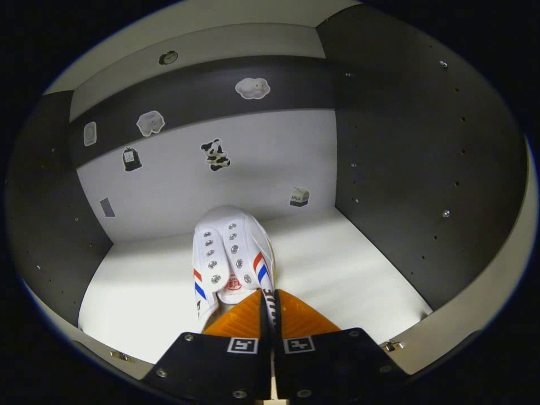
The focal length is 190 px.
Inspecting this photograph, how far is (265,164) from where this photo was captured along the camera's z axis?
0.285m

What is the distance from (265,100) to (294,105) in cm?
4.4

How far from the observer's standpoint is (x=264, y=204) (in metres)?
0.328

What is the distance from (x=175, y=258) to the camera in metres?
0.266

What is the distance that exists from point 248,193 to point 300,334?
0.866 ft

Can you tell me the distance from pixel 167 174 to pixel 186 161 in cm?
4.2

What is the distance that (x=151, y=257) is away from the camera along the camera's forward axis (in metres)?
0.265

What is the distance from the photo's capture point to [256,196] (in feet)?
1.038

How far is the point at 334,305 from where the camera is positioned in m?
0.174

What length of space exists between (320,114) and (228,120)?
0.141m

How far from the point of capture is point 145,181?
25.6cm

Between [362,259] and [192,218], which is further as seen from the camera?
[192,218]

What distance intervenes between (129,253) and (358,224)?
0.437 meters

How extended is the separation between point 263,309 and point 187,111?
10.70 inches

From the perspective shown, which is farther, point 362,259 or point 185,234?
point 185,234

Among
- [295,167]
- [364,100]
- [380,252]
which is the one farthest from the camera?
[295,167]

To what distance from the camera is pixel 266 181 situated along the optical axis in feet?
1.001

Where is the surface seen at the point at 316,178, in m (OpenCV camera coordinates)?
(0.084, -0.049, 0.318)

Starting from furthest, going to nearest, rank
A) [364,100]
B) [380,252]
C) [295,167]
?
[295,167]
[380,252]
[364,100]

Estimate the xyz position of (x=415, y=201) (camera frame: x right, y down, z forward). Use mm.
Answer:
(145, -3, 137)

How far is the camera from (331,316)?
6.30 inches

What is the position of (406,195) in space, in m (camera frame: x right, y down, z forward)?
(0.142, -0.009, 0.149)

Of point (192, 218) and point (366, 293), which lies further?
point (192, 218)
